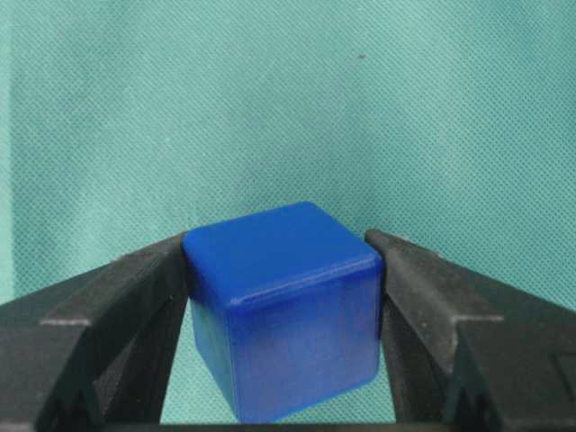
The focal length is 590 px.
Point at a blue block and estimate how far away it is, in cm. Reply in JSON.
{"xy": [283, 310], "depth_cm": 12.2}
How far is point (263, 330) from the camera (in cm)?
12.1
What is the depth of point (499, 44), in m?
0.20
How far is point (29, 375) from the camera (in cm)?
7.8
